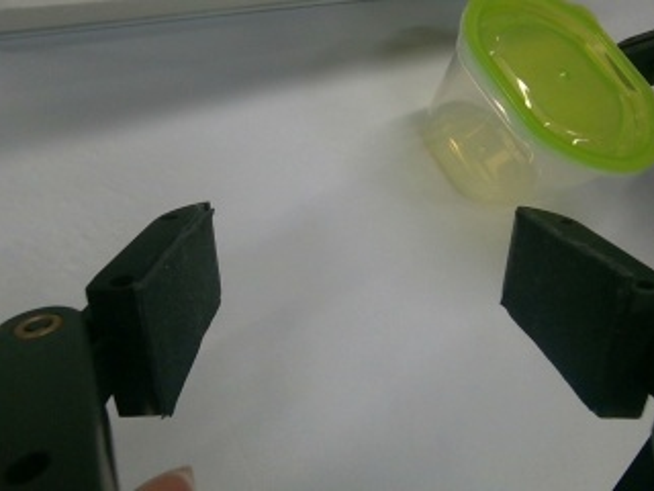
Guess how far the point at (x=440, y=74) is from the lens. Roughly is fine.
About 26 cm from the camera.
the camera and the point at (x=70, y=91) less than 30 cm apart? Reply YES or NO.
YES
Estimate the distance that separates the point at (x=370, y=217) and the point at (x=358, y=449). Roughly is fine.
The distance is about 9 cm.
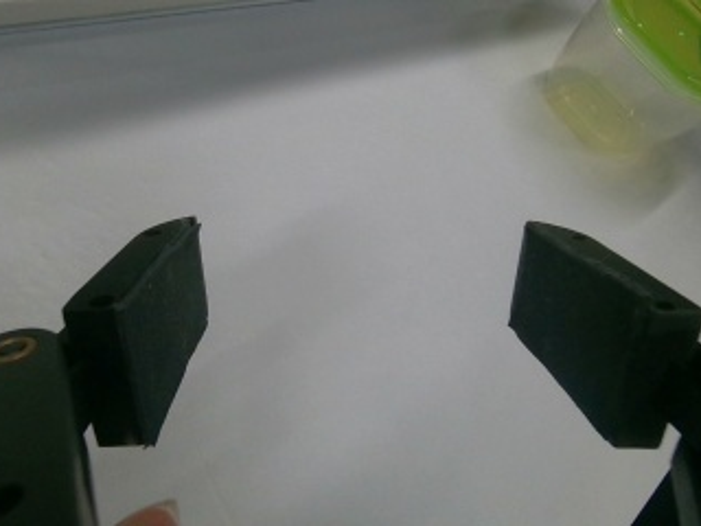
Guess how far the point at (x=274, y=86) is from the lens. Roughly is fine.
About 21 cm from the camera.
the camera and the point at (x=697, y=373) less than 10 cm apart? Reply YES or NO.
YES
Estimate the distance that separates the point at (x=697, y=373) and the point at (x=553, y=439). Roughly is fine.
The distance is about 12 cm.
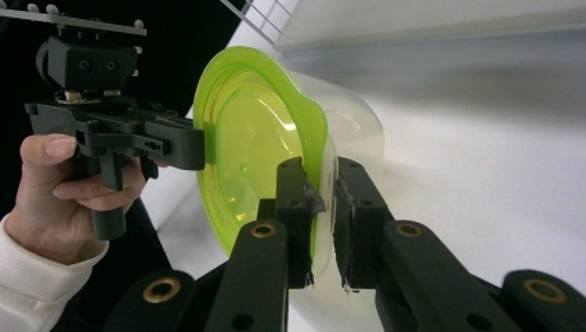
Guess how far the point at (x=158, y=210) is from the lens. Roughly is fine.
About 41 cm from the camera.
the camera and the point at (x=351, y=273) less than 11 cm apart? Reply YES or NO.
YES
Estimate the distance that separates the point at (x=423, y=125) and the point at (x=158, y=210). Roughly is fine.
The distance is about 36 cm.
